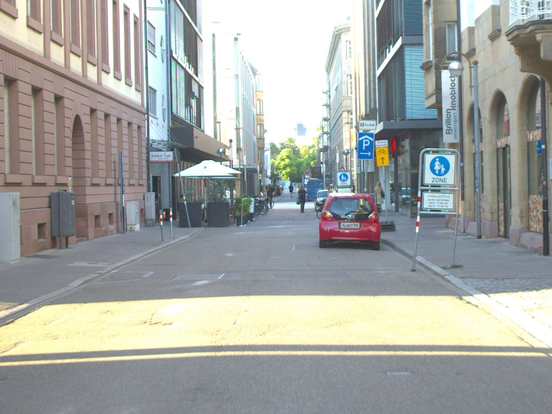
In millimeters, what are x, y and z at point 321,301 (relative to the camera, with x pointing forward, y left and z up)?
(16559, -631, -1303)

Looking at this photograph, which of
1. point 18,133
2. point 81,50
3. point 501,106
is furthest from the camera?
point 81,50

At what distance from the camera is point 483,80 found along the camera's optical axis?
3095 cm

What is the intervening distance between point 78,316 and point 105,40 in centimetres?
2373

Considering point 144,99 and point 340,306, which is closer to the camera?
point 340,306

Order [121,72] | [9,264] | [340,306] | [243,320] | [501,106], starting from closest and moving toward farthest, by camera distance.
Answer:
[243,320], [340,306], [9,264], [501,106], [121,72]

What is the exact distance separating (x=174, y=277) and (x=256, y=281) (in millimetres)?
2175

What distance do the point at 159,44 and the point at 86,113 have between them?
60.4 feet

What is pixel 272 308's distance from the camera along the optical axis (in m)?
15.5

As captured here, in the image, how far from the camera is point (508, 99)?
29.6m

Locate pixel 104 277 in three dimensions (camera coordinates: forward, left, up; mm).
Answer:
(22389, 3208, -1316)

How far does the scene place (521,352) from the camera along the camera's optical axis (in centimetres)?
1155

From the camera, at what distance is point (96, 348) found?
12341mm

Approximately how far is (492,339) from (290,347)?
2.25 meters

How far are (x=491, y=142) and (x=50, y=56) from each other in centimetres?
1145

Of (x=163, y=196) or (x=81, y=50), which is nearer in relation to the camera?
(x=81, y=50)

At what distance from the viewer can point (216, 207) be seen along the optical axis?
48225mm

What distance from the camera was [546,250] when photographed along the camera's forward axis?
2457cm

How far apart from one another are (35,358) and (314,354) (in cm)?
277

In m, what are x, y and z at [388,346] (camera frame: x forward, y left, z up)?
(11.87, -1.12, -1.39)

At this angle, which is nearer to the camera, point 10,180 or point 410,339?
point 410,339

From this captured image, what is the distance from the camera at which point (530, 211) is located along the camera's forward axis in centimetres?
2645

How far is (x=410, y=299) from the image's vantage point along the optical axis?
1686 centimetres
